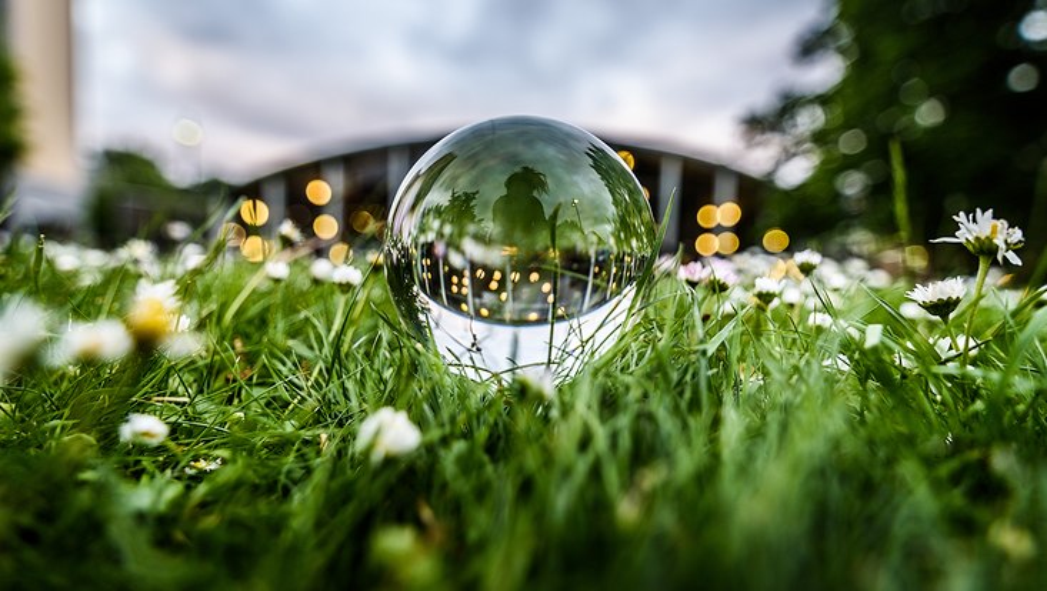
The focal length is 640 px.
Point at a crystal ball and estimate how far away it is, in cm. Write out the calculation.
Position in the image: (519, 246)
Edges: (410, 326), (627, 169)
Apparent span = sqrt((627 - 410)**2 + (326 - 169)**2) = 268 px
True span ~ 8.3 cm
Depth = focal length * true span / apparent span = 640 * 8.3 / 268 = 19.8 cm
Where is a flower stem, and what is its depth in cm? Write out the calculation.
Position in the image: (974, 304)
Edges: (962, 364), (986, 256)
Apparent span = sqrt((986 - 962)**2 + (364 - 256)**2) = 111 px
True span ~ 2.9 cm
Depth = focal length * true span / apparent span = 640 * 2.9 / 111 = 16.7 cm
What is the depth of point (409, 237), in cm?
20.5
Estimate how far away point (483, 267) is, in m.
0.194
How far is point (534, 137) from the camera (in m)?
0.203
